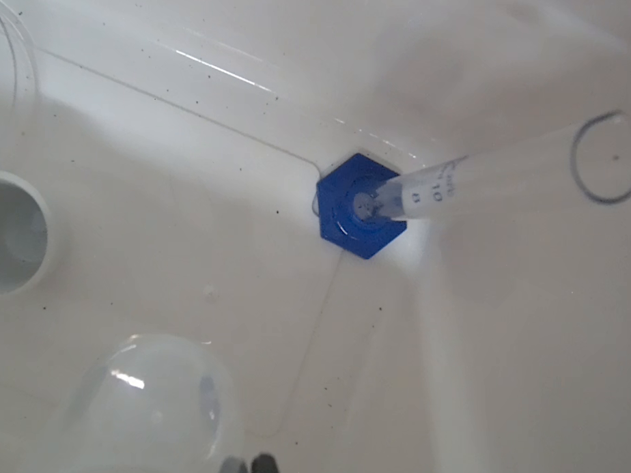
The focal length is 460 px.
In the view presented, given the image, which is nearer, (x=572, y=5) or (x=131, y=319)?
(x=572, y=5)

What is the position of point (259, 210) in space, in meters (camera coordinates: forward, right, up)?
(0.206, -0.027, 0.011)

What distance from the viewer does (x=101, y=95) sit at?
191 millimetres

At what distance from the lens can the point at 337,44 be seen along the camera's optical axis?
15.6 centimetres

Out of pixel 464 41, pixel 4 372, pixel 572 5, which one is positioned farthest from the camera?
pixel 4 372

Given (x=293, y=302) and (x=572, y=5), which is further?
(x=293, y=302)

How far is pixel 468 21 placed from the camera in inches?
4.91

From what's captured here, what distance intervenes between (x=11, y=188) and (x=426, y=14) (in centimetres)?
15.7

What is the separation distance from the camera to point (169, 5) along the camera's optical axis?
17.0 cm

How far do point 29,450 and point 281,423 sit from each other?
11.2cm

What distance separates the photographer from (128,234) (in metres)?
0.195

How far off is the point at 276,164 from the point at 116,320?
0.097 metres

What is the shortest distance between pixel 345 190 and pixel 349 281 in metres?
0.039

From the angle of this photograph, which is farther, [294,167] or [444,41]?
[294,167]

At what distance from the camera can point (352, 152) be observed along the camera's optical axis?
8.30 inches

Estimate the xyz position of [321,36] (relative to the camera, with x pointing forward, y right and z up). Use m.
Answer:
(0.154, 0.001, 0.063)

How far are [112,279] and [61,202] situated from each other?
0.129 ft

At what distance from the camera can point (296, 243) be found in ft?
0.685

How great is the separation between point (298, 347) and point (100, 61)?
0.150 m

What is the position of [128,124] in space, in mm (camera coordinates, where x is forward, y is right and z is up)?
(193, -85, 47)

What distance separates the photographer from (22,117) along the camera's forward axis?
184mm

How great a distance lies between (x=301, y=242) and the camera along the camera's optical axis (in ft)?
0.687

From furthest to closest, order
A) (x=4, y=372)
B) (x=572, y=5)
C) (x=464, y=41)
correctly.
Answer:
1. (x=4, y=372)
2. (x=464, y=41)
3. (x=572, y=5)
